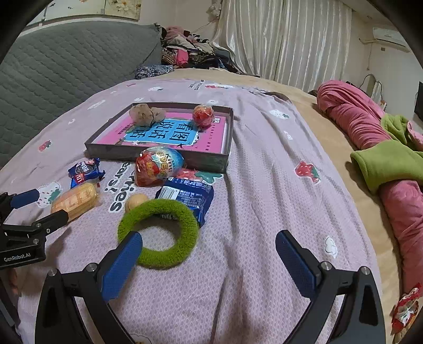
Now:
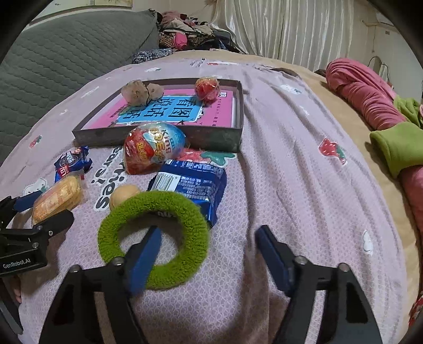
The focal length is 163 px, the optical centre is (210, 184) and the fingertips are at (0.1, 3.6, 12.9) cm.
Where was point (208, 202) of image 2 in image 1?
[198, 208]
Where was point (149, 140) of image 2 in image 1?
[156, 161]
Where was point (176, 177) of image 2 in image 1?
[176, 190]
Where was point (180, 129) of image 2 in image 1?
[179, 152]
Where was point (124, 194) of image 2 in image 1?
[138, 200]
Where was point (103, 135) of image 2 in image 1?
[113, 151]
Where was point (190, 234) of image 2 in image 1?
[185, 227]
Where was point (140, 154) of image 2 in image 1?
[148, 171]
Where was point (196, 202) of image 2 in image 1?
[190, 208]
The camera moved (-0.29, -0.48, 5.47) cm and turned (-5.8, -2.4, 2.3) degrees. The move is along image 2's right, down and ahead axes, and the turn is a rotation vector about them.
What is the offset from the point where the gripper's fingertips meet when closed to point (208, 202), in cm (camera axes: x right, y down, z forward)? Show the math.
In image 1: (198, 208)
Lens distortion: small
Corrected for the turn = (198, 208) rotated by (5.8, 2.4, -2.3) degrees = (206, 192)
Disparity in y = 192 - 202 = -10 px
Pixels from centre = 192 - 184 = 8 px
Depth = (focal length * move down - pixels from centre * move ahead) / disparity = (163 * (-0.48) - 8 * 5.47) / (-10) = (-78.24 - 43.76) / (-10) = -122 / (-10) = 12.2 cm
Right of the camera = (x - centre x) * depth / focal length = (208 - 210) * 12.2 / 163 = -0.1 cm
Down from the camera = (y - centre y) * depth / focal length = (202 - 184) * 12.2 / 163 = 1.3 cm
From the fingertips = (right, down, depth) - fingertips = (-0.1, 1.3, 12.2) - (0.1, 3.6, 12.9) = (-0.2, -2.3, -0.7) cm
Between the fingers? no
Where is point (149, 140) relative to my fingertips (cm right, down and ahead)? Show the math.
In image 1: (156, 161)
Lens distortion: too large to triangulate
Estimated depth ~ 15.7 cm
Right of the camera ~ -6.3 cm
Down from the camera ~ -4.7 cm
From the fingertips = (right, down, depth) - fingertips = (-6.3, -4.7, 15.7) - (0.1, 3.6, 12.9) = (-6.4, -8.3, 2.8) cm
Between the fingers? no
